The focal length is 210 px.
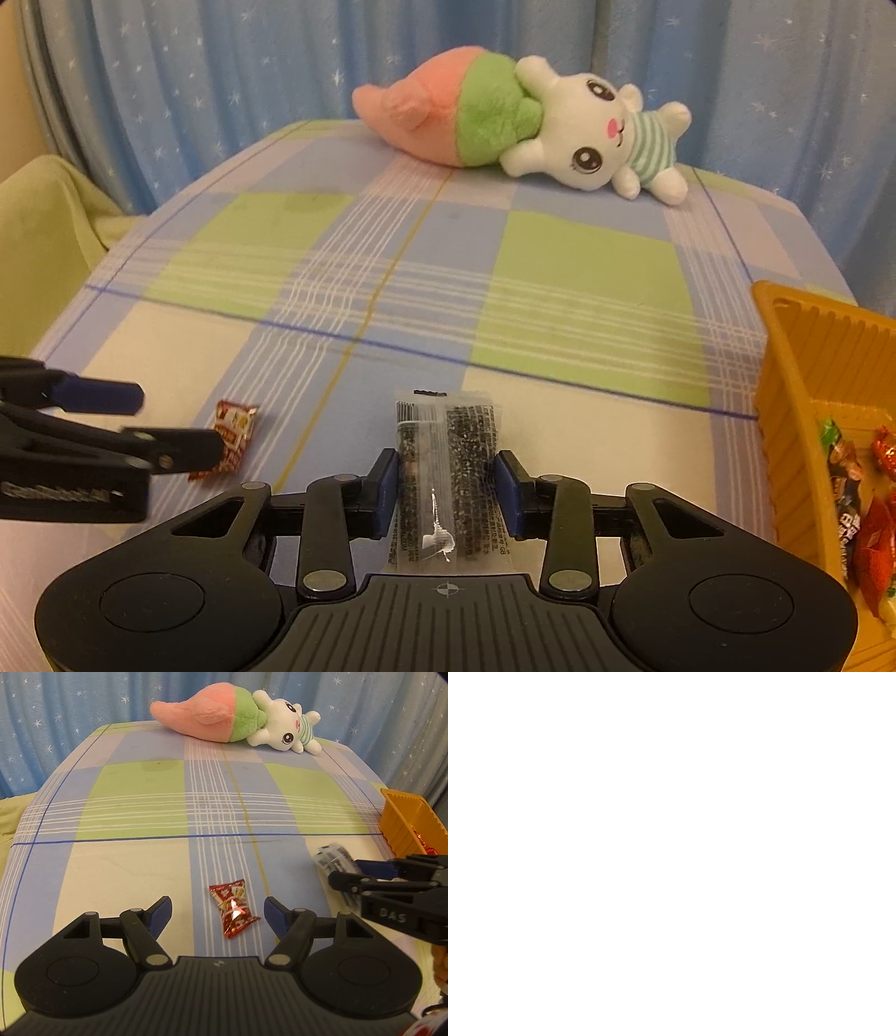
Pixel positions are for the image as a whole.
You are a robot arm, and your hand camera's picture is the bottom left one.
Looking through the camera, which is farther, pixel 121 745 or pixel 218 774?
pixel 121 745

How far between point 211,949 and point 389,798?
1.106ft

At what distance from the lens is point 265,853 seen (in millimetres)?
240

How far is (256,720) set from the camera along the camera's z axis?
0.349 metres

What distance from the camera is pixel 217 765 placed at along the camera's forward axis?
0.343 metres

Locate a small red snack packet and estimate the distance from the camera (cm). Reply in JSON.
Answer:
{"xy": [233, 908], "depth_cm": 18.2}

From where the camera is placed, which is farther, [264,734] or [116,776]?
[264,734]

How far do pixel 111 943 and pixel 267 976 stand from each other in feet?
0.518

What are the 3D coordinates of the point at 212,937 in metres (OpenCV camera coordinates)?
(-0.006, 0.079, 0.177)

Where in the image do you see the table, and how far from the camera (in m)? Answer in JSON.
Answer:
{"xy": [146, 804], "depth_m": 0.269}

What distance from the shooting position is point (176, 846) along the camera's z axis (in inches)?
9.15

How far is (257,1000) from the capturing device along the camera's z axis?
43mm

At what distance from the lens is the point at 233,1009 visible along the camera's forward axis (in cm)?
4.1

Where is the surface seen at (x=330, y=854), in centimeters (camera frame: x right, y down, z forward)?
(11.7, 0.5, 19.8)

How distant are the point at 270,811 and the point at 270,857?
0.265 feet

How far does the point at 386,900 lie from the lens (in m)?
0.105

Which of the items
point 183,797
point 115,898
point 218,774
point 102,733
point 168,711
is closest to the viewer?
point 115,898

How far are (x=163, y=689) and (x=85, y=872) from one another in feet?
1.842

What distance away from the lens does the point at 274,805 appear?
0.294m
